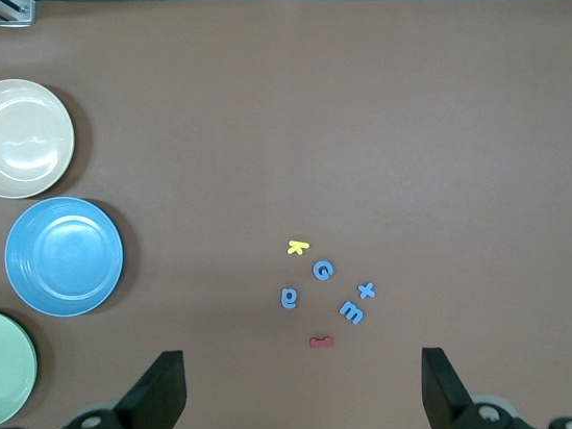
(1) How far is the blue plate from me, looking through this camera?
Solution: The depth is 681mm.
(2) What does the blue plate measure across?
Solution: The blue plate: about 194mm.
